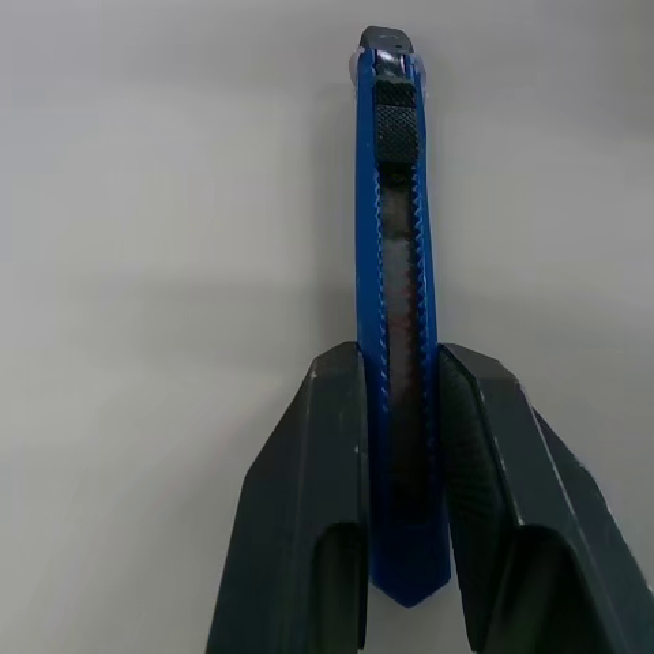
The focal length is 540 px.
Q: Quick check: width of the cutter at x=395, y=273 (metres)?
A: about 0.014 m
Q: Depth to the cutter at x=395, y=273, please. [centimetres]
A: about 9.8 cm
